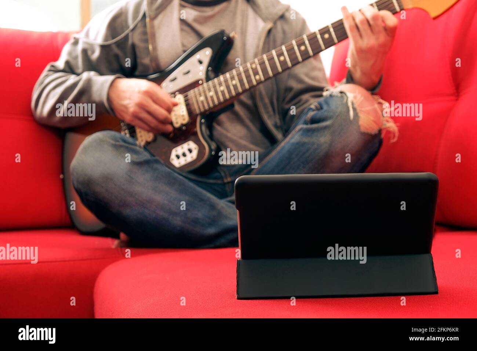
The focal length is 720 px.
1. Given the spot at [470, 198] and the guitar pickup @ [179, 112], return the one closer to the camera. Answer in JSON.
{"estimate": "spot at [470, 198]"}
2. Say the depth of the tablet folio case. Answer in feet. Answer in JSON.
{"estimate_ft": 3.3}
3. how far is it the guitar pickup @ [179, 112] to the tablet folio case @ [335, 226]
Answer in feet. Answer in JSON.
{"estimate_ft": 2.4}
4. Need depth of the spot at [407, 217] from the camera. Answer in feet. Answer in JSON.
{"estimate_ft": 3.3}
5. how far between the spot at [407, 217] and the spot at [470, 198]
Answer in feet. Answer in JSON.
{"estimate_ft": 1.6}
